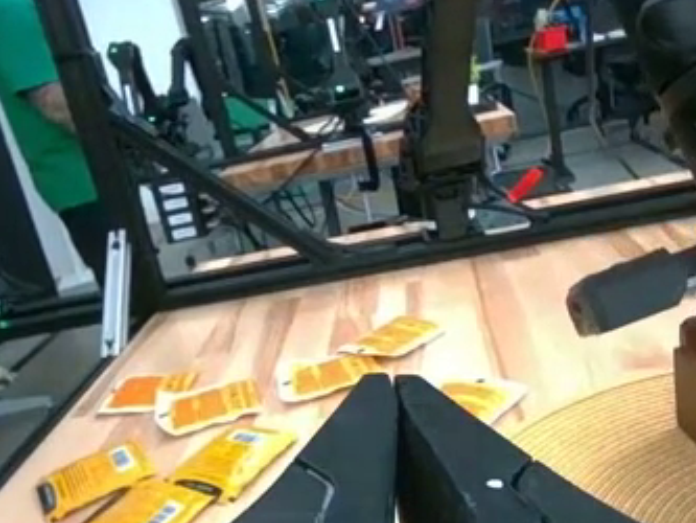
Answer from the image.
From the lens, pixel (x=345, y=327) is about 640mm away.
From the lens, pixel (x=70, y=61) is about 718mm away.
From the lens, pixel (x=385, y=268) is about 773mm away.
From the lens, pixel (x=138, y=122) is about 754mm away.
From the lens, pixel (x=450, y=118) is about 674mm away.
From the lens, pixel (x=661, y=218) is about 732mm away.
